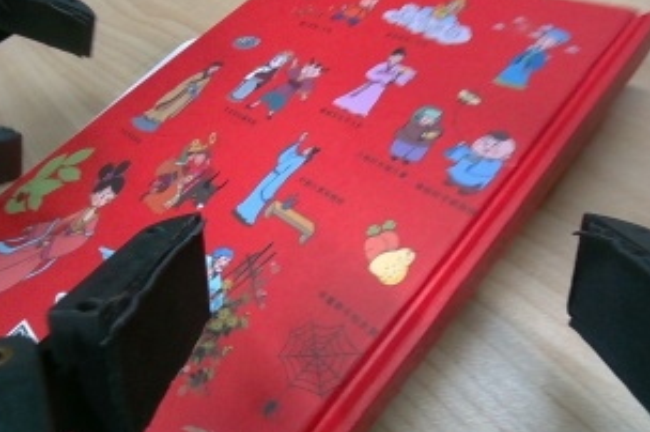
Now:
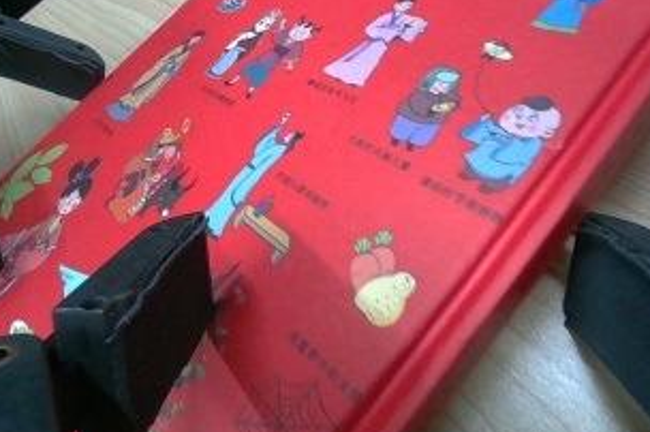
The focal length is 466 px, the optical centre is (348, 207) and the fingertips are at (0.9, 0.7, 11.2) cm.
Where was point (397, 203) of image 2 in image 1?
[398, 201]
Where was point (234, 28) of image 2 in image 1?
[250, 63]
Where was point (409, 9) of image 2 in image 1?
[400, 61]
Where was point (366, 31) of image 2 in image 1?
[367, 74]
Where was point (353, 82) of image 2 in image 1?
[359, 112]
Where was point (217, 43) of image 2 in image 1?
[235, 73]
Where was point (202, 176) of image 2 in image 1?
[232, 178]
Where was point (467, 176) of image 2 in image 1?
[449, 183]
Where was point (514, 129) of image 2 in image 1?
[482, 152]
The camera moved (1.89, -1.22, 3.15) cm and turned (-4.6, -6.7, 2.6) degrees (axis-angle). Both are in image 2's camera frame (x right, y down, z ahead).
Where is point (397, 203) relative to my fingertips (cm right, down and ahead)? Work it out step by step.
Match in image 1: (398, 201)
Lens distortion: small
Corrected for the turn = (398, 201) rotated by (4.6, 6.7, -2.6) degrees = (453, 159)
Shift in x = 453 - 397 = 56 px
Pixels from centre = 453 - 348 = 105 px
Depth = (focal length * move right - pixels from centre * move ahead) / shift = (466 * 1.89 - 105 * 3.15) / 56 = (880.74 - 330.75) / 56 = 549.99 / 56 = 9.8 cm
Right of the camera = (x - centre x) * depth / focal length = (397 - 348) * 9.8 / 466 = 1.0 cm
Down from the camera = (y - centre y) * depth / focal length = (203 - 207) * 9.8 / 466 = -0.1 cm
From the fingertips = (right, down, depth) - fingertips = (1.0, -0.1, 9.8) - (0.9, 0.7, 11.2) = (0.1, -0.8, -1.4) cm
Would closing now pinch that exact spot? maybe
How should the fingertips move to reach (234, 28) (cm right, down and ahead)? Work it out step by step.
Match in image 1: (250, 63)
Lens distortion: small
Corrected for the turn = (250, 63) rotated by (4.6, 6.7, -2.6) degrees = (297, 27)
Shift in x = 297 - 234 = 63 px
Pixels from centre = 297 - 348 = -51 px
Depth = (focal length * move right - pixels from centre * move ahead) / shift = (466 * 1.89 - (-51) * 3.15) / 63 = (880.74 - (-160.65)) / 63 = 1041.39 / 63 = 16.5 cm
Right of the camera = (x - centre x) * depth / focal length = (234 - 348) * 16.5 / 466 = -4.0 cm
Down from the camera = (y - centre y) * depth / focal length = (28 - 207) * 16.5 / 466 = -6.3 cm
From the fingertips = (right, down, depth) - fingertips = (-4.0, -6.3, 16.5) - (0.9, 0.7, 11.2) = (-4.9, -7.0, 5.3) cm
Would closing now pinch that exact spot? no
